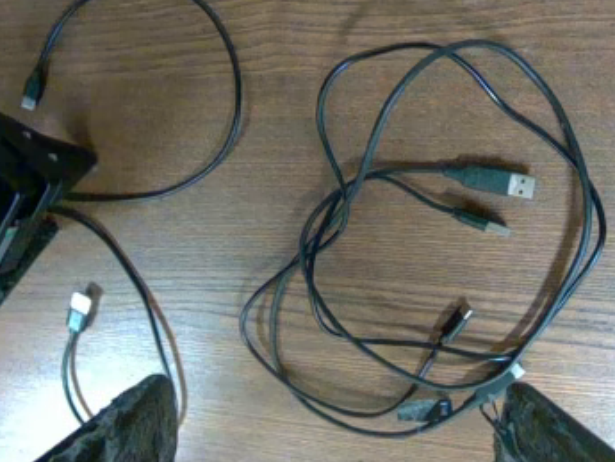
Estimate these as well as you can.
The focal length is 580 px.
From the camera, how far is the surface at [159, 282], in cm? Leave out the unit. 41.0
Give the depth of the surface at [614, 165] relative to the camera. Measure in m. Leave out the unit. 0.297
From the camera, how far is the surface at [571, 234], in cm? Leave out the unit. 31.3
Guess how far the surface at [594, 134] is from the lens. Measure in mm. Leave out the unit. 297
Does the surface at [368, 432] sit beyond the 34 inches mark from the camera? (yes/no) no
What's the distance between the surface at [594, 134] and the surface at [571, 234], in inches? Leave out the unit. 2.2
